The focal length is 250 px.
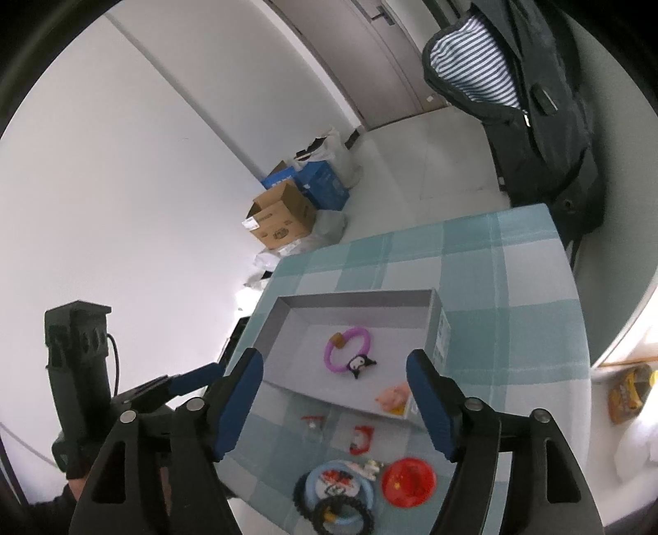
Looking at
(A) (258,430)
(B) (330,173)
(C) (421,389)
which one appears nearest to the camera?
(C) (421,389)

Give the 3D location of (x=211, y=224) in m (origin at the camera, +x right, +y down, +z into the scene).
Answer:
(-0.569, -0.282, 1.035)

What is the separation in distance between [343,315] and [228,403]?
0.197 meters

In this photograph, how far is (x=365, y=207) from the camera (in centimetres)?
124.6

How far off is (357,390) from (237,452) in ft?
0.578

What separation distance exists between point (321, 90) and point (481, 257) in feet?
7.400

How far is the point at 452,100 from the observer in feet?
0.709

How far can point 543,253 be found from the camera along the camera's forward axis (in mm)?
187

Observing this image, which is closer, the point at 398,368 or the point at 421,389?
the point at 421,389

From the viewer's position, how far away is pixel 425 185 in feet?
3.587

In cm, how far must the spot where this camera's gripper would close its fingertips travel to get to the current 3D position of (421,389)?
5.1

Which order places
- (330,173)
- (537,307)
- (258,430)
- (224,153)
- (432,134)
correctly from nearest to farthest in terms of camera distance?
(537,307) < (258,430) < (224,153) < (330,173) < (432,134)

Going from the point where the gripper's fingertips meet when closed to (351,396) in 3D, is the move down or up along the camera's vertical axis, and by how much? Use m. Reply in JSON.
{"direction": "down", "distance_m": 0.067}

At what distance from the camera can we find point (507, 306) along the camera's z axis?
0.187 metres

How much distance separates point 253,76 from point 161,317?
5.077 feet

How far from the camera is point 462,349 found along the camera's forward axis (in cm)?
19.3

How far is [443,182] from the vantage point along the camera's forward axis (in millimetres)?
1036

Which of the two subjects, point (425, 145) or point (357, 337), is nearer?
point (357, 337)

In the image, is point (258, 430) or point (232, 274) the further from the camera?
point (232, 274)

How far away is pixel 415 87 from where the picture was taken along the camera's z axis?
1592 millimetres

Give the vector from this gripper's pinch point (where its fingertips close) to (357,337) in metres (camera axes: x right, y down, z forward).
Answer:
(0.021, 0.018, 0.135)

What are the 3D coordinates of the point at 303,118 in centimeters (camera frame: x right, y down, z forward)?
(-23.8, -121.9, 155.3)

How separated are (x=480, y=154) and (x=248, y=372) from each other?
1.394 m

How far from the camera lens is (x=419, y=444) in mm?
163

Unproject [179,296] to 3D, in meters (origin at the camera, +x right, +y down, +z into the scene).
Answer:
(-0.656, 0.043, 0.920)

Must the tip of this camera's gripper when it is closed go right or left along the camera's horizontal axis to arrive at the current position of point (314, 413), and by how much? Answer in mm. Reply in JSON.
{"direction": "left", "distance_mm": 23}

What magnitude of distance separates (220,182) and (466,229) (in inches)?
45.24
